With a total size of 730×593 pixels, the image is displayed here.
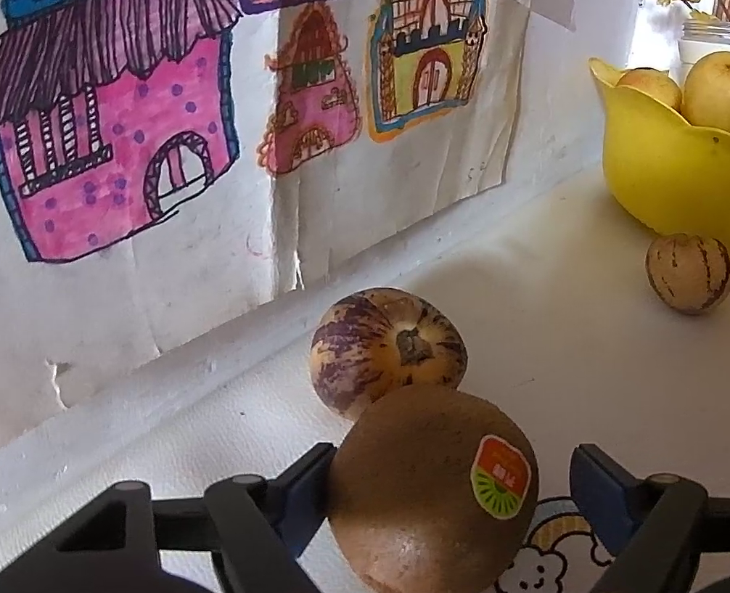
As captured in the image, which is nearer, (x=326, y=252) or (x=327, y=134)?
(x=327, y=134)

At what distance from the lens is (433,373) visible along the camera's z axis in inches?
6.83

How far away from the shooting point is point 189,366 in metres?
0.19

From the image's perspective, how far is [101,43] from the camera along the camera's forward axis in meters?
0.12

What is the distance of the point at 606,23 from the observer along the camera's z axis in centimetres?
34.6

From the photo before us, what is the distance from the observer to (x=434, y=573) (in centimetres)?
11.4

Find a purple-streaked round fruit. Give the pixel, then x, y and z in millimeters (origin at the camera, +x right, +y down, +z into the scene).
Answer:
[390,350], at (8, 17, 171)

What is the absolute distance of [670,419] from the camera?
196mm

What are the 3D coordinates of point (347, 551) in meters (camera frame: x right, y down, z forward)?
(-0.006, 0.064, 0.125)

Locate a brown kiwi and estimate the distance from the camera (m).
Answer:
(433, 492), 0.119 m

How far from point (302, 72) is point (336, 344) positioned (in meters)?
0.09

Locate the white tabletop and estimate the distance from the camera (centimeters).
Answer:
(596, 343), 23.7 centimeters

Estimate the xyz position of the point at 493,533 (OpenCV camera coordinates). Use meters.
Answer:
(0.029, 0.056, 0.117)

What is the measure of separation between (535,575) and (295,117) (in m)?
0.17

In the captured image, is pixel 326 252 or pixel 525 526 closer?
pixel 525 526

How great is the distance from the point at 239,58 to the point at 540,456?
0.557 ft

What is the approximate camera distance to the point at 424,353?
175 millimetres

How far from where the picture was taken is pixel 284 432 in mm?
189

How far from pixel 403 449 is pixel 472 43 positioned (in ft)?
0.65

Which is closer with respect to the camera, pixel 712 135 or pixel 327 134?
pixel 327 134
